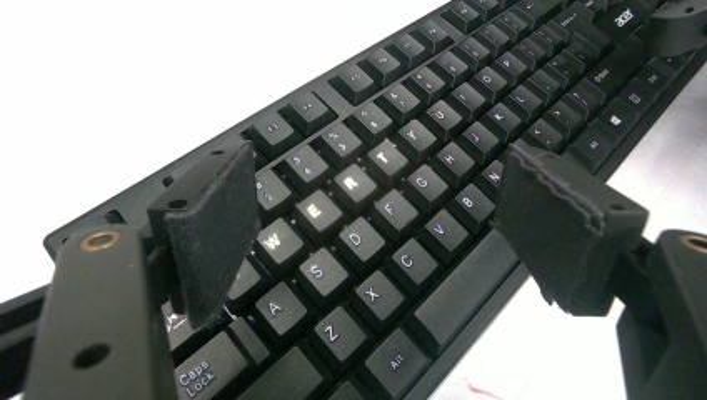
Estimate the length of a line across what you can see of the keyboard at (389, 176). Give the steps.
Real span ~ 13.0 cm
Opposite edges: (328, 72), (481, 332)
Apparent span = sqrt((481 - 328)**2 + (332 - 72)**2) = 302 px
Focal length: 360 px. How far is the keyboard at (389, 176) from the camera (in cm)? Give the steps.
Distance = focal length * real span / apparent span = 360 * 13.0 / 302 = 15.5 cm
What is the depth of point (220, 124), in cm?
17.3
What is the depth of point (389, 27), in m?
0.22
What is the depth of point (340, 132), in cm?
15.5
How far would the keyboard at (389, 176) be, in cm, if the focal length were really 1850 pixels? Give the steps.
Distance = focal length * real span / apparent span = 1850 * 13.0 / 302 = 79.6 cm
